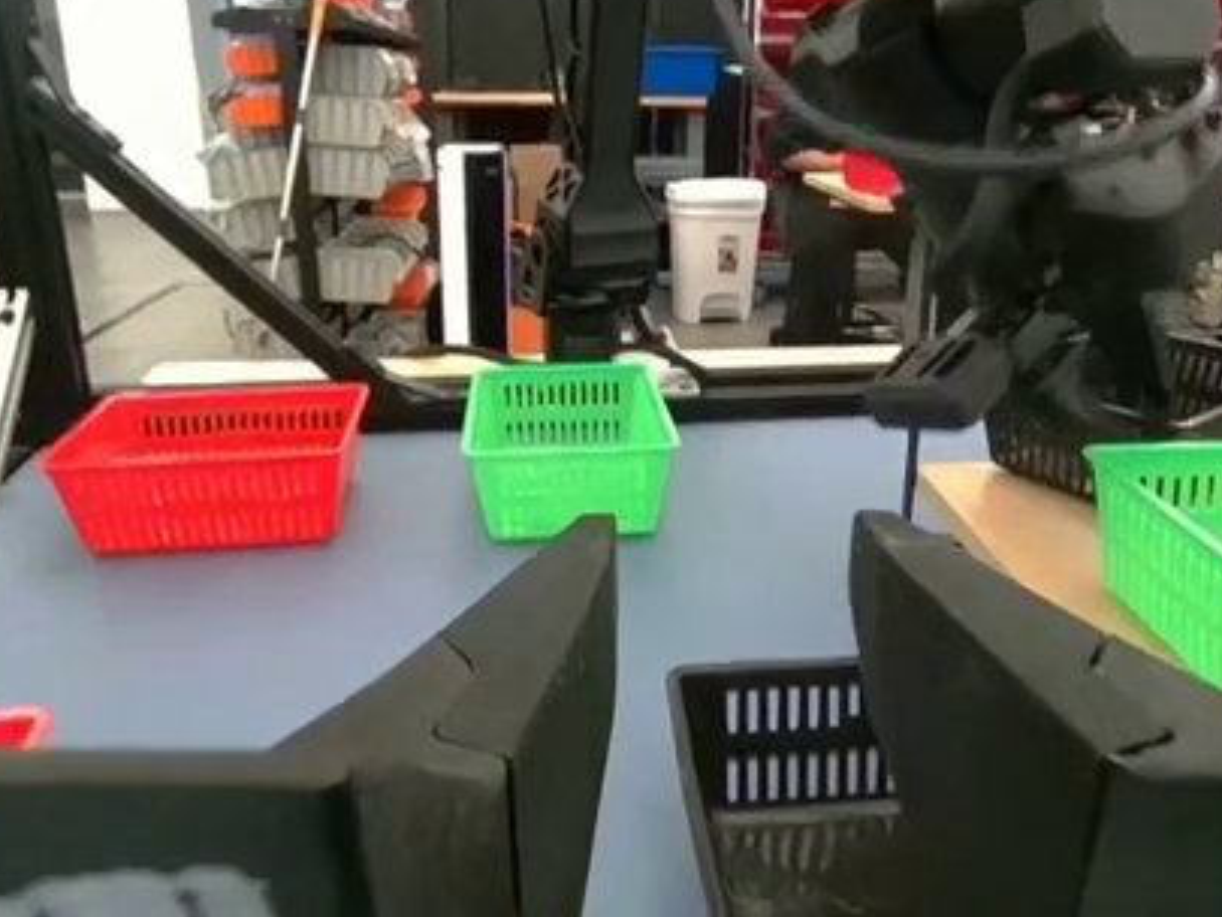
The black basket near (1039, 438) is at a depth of 0.446m.
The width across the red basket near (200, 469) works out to 0.141m.
